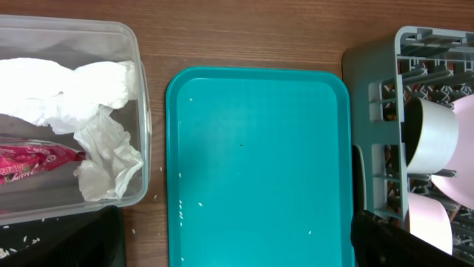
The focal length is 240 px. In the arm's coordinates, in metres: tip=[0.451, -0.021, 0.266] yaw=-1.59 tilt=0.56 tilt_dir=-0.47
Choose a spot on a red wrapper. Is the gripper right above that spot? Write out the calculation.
Red wrapper: at (37, 161)
Going straight down, the gripper lands at: (187, 164)
Error right in the image ≈ -0.157 m
Error up in the image ≈ 0.011 m
Image right, in the arm's axes = (cos(yaw), sin(yaw)) = (cos(-1.59), sin(-1.59)) = (-0.019, -1.000)
Image up, in the arm's axes = (-sin(yaw), cos(yaw)) = (1.000, -0.019)
Move = error right * image right + error up * image up = -0.157 * (-0.019, -1.000) + 0.011 * (1.000, -0.019) = (0.014, 0.157) m
New position = tip + move = (0.451, -0.021) + (0.014, 0.157) = (0.465, 0.136) m
Length of the move = sqrt(0.014^2 + 0.157^2) = 0.158 m
Lined up (within 0.02 m)? 0.158 >= 0.02, so no
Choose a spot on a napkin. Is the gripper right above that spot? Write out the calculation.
Napkin: at (96, 111)
Going straight down, the gripper lands at: (187, 164)
Error right in the image ≈ -0.114 m
Error up in the image ≈ 0.069 m
Image right, in the arm's axes = (cos(yaw), sin(yaw)) = (cos(-1.59), sin(-1.59)) = (-0.019, -1.000)
Image up, in the arm's axes = (-sin(yaw), cos(yaw)) = (1.000, -0.019)
Move = error right * image right + error up * image up = -0.114 * (-0.019, -1.000) + 0.069 * (1.000, -0.019) = (0.071, 0.113) m
New position = tip + move = (0.451, -0.021) + (0.071, 0.113) = (0.522, 0.092) m
Length of the move = sqrt(0.071^2 + 0.113^2) = 0.133 m
Lined up (within 0.02 m)? 0.133 >= 0.02, so no
